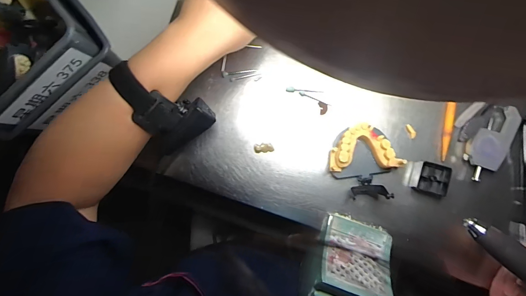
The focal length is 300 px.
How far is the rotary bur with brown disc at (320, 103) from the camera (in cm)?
36.7
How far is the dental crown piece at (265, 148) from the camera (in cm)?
36.4
